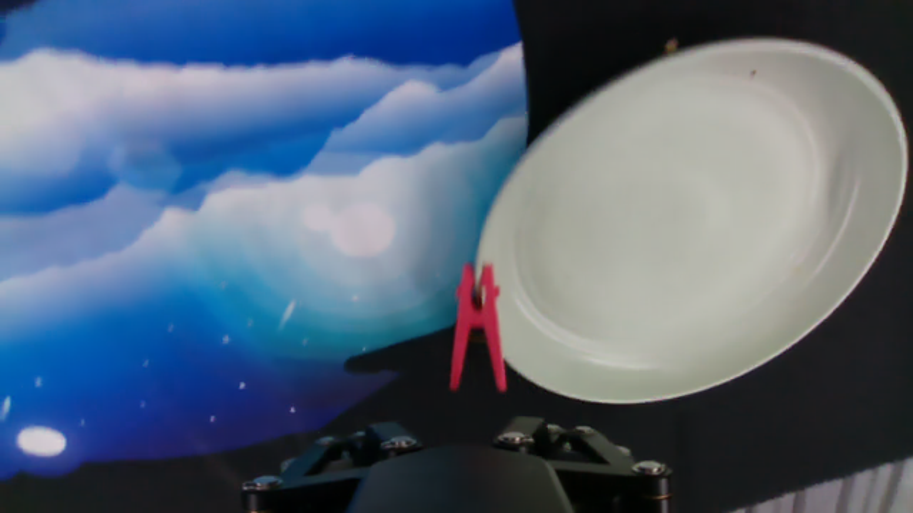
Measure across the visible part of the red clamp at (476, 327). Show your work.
True span ≈ 1.9 cm
Opposite edges: (455, 327), (498, 327)
Apparent span = 498 − 455 = 43 px
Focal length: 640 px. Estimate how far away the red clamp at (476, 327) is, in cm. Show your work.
Distance = focal length × true span ÷ apparent span = 640 × 1.9 ÷ 43 = 28.3 cm
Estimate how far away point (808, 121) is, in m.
0.290
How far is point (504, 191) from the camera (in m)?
0.271
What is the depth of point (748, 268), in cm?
33.2
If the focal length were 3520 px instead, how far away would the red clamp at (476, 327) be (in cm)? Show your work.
Distance = focal length × true span ÷ apparent span = 3520 × 1.9 ÷ 43 = 155.5 cm
